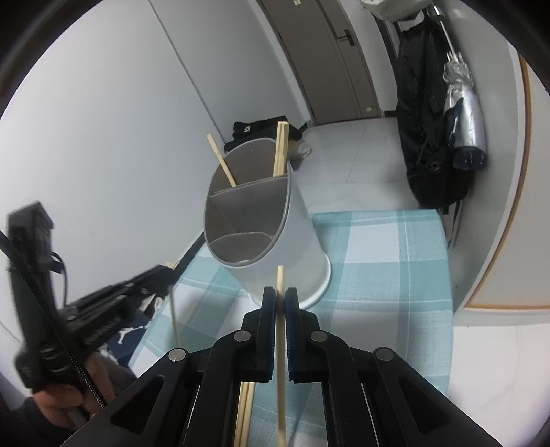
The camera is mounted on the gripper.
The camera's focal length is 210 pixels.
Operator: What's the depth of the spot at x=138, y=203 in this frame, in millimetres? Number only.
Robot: 893
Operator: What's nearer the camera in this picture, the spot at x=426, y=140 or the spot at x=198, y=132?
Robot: spot at x=426, y=140
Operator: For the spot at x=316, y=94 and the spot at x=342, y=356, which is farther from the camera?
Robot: spot at x=316, y=94
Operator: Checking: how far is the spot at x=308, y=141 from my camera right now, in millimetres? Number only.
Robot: 1967
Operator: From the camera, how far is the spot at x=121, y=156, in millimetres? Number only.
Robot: 770
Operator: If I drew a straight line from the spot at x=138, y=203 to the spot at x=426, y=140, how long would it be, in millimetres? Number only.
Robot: 1169
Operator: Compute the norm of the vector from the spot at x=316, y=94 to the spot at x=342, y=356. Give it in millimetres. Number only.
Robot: 2672
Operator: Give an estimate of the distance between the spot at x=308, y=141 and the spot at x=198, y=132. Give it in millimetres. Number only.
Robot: 1191
